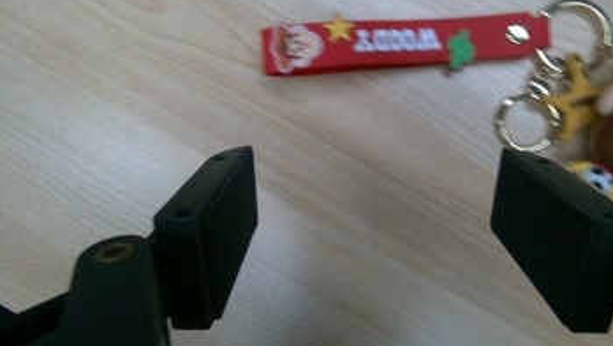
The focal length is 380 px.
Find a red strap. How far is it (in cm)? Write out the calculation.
Position in the image: (333, 46)
Endpoints: (263, 48), (549, 35)
Apparent size = √((549 − 263)² + (48 − 35)²) = 286 px
True size ≈ 10.8 cm
Depth = focal length × true size / apparent size = 380 × 10.8 / 286 = 14.3 cm
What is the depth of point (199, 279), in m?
0.069
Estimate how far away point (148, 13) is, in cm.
15.4
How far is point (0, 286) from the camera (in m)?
0.152
